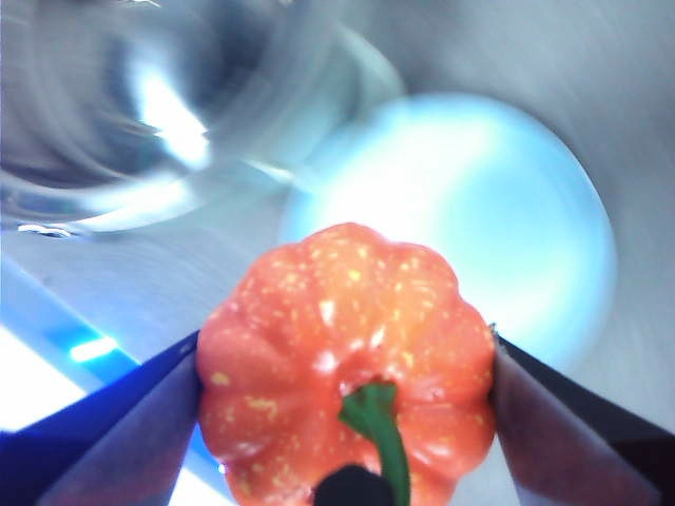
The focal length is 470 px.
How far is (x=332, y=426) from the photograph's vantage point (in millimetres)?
103

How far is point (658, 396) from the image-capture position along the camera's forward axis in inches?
12.71

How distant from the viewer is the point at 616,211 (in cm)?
31.5

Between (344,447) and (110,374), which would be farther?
(110,374)

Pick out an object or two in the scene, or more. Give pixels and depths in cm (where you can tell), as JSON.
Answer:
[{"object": "pumpkin", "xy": [348, 359], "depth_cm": 10.2}, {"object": "open steamer", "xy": [138, 117]}, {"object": "plate", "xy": [475, 233], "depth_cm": 32.2}]

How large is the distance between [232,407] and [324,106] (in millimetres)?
259

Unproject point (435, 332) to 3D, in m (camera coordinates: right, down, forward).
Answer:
(0.020, 0.018, 0.108)

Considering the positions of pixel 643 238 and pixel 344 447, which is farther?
pixel 643 238

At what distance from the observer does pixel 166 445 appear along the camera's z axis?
0.10 metres

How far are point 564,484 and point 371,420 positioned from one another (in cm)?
4.0

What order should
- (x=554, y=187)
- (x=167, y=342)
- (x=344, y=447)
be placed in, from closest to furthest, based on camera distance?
1. (x=344, y=447)
2. (x=554, y=187)
3. (x=167, y=342)

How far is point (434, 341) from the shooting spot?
0.11 m

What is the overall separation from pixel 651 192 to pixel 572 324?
10.0 centimetres

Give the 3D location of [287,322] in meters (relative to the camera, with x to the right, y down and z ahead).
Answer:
(-0.013, 0.015, 0.104)

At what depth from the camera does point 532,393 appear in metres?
0.10

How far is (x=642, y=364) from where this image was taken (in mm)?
322

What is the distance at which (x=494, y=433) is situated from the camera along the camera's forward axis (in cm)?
11.3
